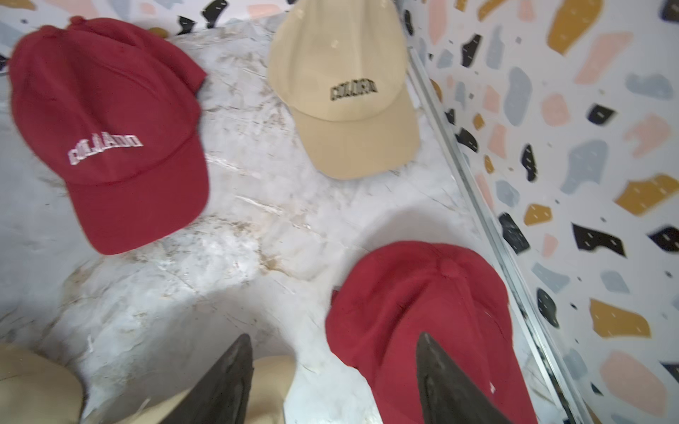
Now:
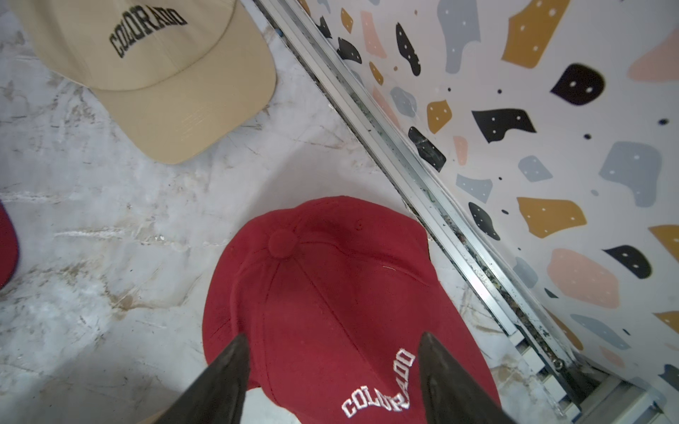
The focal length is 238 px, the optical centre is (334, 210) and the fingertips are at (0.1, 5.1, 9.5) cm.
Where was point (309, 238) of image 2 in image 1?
[460, 272]
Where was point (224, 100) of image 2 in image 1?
[382, 148]
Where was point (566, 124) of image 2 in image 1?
[654, 260]
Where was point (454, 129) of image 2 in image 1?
[549, 229]
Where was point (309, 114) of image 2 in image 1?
[436, 177]
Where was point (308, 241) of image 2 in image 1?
[460, 274]
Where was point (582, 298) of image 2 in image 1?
[627, 400]
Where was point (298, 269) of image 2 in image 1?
[455, 290]
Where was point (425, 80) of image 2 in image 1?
[536, 187]
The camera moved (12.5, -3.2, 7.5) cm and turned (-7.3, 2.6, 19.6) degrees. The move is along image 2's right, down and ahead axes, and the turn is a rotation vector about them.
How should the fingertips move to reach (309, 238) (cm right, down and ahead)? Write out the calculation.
In image 1: (460, 272)
Lens distortion: small
Without the rotation = (460, 272) rotated by (7.3, -2.6, -19.6) degrees = (453, 198)
Parallax in x = 453 - 309 = 144 px
Pixels from centre = 453 - 334 = 119 px
Depth = (focal length × move right - pixels from centre × move ahead) / parallax = (238 × 12.5 - 119 × 7.5) / 144 = (2975 - 892.5) / 144 = 2082.5 / 144 = 14.5 cm
Right of the camera = (x - centre x) × depth / focal length = (309 - 334) × 14.5 / 238 = -1.5 cm
Down from the camera = (y - centre y) × depth / focal length = (238 - 210) × 14.5 / 238 = 1.7 cm
Offset = (right, down, depth) - fingertips = (-1.5, 1.7, 14.5) - (0.1, 5.1, 9.5) = (-1.6, -3.4, 5.0) cm
Between the fingers? no
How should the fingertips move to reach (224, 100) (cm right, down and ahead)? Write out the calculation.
In image 1: (382, 148)
Lens distortion: small
Without the rotation = (382, 148) rotated by (7.3, -2.6, -19.6) degrees = (343, 104)
Parallax in x = 343 - 224 = 119 px
Pixels from centre = 343 - 334 = 9 px
Depth = (focal length × move right - pixels from centre × move ahead) / parallax = (238 × 12.5 - 9 × 7.5) / 119 = (2975 - 67.5) / 119 = 2907.5 / 119 = 24.4 cm
Right of the camera ≈ -11.4 cm
Down from the camera ≈ -10.6 cm
Offset = (right, down, depth) - fingertips = (-11.4, -10.6, 24.4) - (0.1, 5.1, 9.5) = (-11.5, -15.7, 14.9) cm
Between the fingers? no
